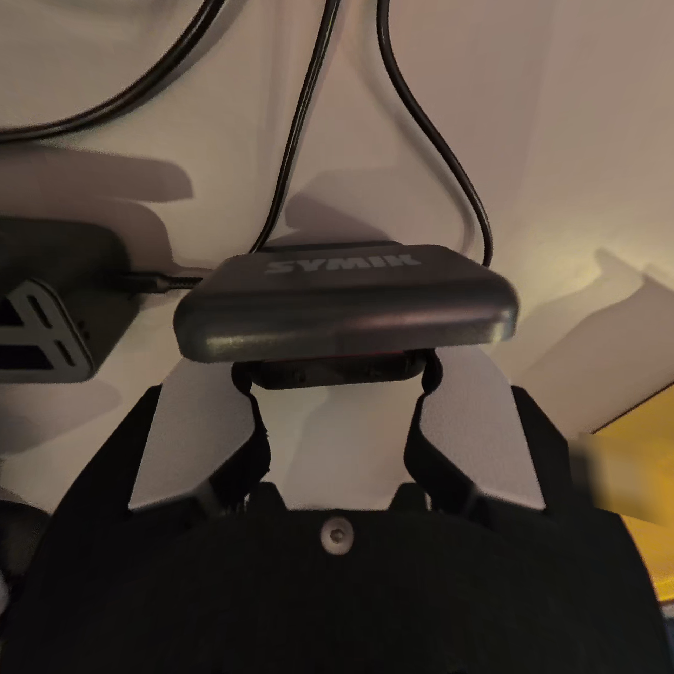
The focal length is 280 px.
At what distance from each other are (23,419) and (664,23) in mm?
374

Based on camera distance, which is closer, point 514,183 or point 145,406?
point 145,406

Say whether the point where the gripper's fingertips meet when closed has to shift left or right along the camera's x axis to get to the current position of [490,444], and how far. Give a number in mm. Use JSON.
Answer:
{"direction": "right", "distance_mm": 38}

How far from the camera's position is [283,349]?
5.8cm

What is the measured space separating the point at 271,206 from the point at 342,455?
8.39 inches

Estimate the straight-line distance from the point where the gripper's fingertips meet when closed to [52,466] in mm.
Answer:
266

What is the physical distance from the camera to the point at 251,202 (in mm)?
121

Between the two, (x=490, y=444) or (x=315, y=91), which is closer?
(x=490, y=444)

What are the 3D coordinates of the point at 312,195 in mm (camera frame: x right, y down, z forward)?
(-10, -61, 122)

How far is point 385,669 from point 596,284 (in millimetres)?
205

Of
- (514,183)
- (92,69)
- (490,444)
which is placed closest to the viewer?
(490,444)

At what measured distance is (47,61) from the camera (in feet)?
0.297

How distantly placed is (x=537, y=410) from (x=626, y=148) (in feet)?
0.421

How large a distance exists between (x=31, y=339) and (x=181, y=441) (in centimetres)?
7.5

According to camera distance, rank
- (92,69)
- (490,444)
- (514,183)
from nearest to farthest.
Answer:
(490,444), (92,69), (514,183)

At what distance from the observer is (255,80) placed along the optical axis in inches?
3.85

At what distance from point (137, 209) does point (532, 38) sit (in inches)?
6.30

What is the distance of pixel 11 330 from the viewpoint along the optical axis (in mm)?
94

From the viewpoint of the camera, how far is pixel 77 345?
0.100 metres

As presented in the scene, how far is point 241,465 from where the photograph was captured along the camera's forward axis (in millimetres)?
67

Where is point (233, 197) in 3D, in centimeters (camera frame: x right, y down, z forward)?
(-4.4, -5.9, 11.9)

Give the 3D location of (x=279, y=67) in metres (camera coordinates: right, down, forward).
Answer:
(-0.020, -0.092, 0.096)

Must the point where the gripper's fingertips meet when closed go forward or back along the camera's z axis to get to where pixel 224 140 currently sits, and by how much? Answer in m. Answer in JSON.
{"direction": "back", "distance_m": 0.037}

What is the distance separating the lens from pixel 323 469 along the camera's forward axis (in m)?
0.268

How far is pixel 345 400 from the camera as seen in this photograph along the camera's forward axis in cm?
20.8

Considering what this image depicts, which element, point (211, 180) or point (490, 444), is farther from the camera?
point (211, 180)

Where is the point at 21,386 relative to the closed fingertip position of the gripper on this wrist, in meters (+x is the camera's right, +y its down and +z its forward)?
(-0.192, 0.039, 0.028)
